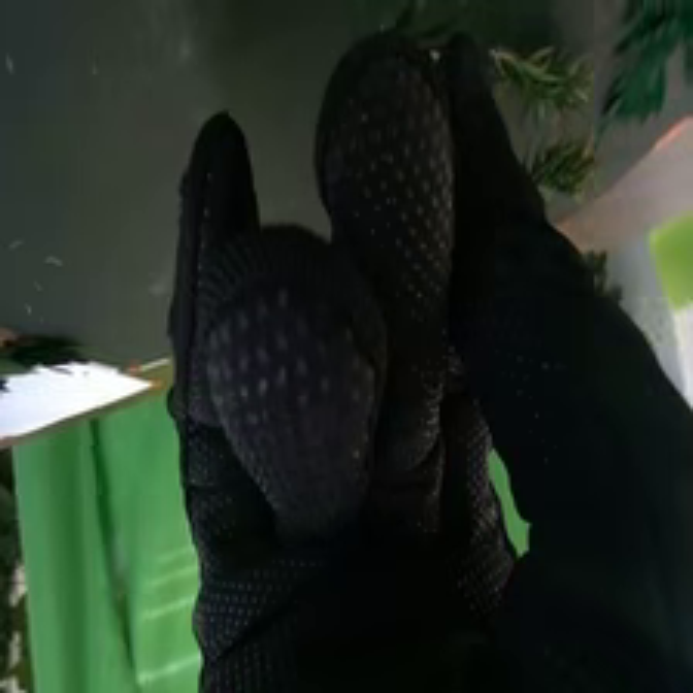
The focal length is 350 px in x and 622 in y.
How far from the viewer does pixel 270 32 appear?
10.8 cm

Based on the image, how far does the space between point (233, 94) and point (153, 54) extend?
0.03 m

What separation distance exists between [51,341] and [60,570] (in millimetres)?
1356

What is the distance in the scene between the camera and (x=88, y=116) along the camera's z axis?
109 millimetres

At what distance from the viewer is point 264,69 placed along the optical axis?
0.382 feet

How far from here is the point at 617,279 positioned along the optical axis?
257.3 cm

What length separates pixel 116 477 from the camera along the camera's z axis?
1.25 meters

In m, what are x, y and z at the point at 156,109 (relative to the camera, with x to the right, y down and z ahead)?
(-0.064, -0.044, 0.114)

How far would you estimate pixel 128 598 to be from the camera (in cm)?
120.8

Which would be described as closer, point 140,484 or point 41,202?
point 41,202

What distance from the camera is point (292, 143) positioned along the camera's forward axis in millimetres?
148

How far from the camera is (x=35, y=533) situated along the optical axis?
1179 mm

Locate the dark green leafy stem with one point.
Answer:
[648, 66]

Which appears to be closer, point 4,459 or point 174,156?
point 174,156

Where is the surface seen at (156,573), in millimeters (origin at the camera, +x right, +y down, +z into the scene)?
(-681, 454, 1219)

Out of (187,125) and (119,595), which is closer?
(187,125)

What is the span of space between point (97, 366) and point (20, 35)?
9.03 inches

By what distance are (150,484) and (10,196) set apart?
1304 mm
